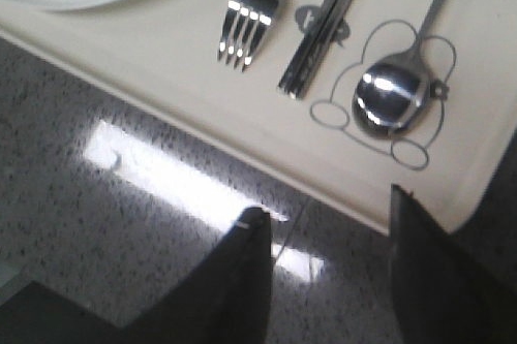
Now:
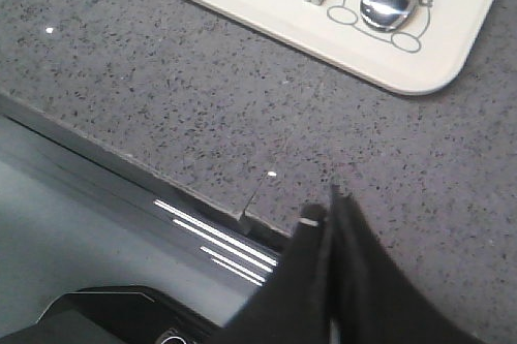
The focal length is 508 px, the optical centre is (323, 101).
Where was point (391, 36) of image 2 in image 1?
[391, 145]
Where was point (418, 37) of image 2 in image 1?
[426, 147]
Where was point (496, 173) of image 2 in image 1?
hidden
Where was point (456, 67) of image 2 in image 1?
[471, 210]
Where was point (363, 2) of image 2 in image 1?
[356, 99]
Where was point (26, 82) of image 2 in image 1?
out of view
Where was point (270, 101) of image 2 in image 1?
hidden
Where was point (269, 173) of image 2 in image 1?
hidden
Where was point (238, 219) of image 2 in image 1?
out of view
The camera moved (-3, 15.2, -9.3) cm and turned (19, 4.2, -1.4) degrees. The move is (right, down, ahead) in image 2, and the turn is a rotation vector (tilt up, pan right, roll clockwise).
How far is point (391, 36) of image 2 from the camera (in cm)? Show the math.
Match in image 1: (391, 145)
Lens distortion: small
Corrected for the turn = (391, 145) rotated by (-19, -4.2, 1.4) degrees = (354, 327)
Disparity in y = 327 - 36 = 291 px
Pixels from centre = 327 - 101 = 226 px
Depth = (focal length * move down - pixels from centre * move ahead) / disparity = (508 * 15.2 - 226 * (-9.3)) / 291 = (7721.6 - (-2101.8)) / 291 = 9823.4 / 291 = 33.8 cm
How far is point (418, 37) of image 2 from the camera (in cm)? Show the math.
Match in image 1: (426, 147)
Lens distortion: small
Corrected for the turn = (426, 147) rotated by (-19, -4.2, 1.4) degrees = (392, 330)
Disparity in y = 330 - 37 = 293 px
Pixels from centre = 330 - 101 = 229 px
Depth = (focal length * move down - pixels from centre * move ahead) / disparity = (508 * 15.2 - 229 * (-9.3)) / 293 = (7721.6 - (-2129.7)) / 293 = 9851.3 / 293 = 33.6 cm
